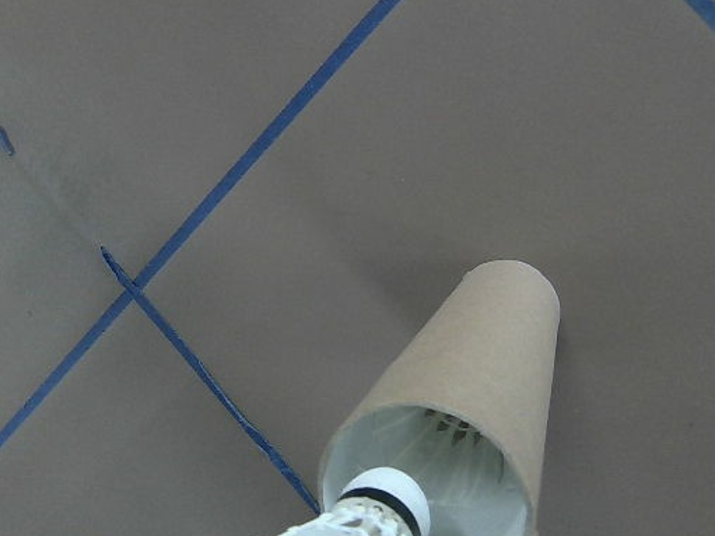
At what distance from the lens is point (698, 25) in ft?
1.14

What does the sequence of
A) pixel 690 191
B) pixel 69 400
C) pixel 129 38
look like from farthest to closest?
pixel 69 400 > pixel 129 38 > pixel 690 191

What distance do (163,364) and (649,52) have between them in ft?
1.28

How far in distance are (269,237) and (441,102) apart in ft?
0.48

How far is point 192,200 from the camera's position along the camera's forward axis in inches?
18.45

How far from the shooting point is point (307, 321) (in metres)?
0.46

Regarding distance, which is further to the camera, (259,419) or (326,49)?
(259,419)

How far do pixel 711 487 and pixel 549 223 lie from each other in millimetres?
185

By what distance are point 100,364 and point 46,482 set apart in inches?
5.33

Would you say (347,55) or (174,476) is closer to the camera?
(347,55)

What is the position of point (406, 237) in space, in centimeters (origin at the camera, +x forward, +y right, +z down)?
(42.3, 3.1, -2.0)

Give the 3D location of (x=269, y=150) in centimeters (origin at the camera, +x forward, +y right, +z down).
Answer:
(44.3, -5.9, -7.9)

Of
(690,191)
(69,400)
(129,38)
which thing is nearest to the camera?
(690,191)

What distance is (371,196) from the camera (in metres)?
0.42

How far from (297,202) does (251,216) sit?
3.7 cm

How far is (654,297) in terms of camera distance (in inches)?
15.00

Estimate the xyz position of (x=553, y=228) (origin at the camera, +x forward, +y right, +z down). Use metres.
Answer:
(0.392, 0.117, -0.023)

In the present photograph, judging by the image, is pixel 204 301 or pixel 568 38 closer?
pixel 568 38

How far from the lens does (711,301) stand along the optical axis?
0.37 metres

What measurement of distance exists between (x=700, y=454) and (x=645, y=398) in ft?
0.15

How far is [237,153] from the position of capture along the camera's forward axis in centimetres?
45.0

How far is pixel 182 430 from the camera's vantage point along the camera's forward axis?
0.51 meters

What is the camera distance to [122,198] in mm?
487
